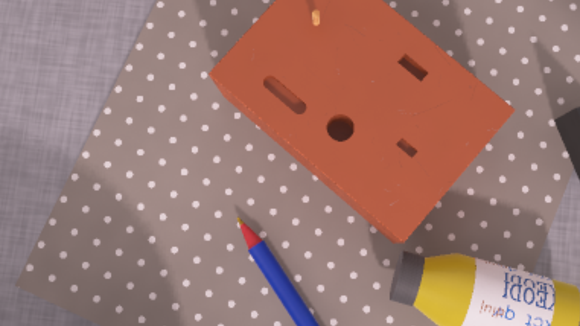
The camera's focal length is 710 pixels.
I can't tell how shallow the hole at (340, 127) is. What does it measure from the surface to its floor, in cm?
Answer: About 2.1 centimetres
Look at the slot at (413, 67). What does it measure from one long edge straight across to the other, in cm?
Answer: About 0.7 centimetres
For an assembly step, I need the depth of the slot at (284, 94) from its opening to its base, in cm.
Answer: About 0.5 centimetres
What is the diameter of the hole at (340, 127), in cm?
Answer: About 1.5 centimetres
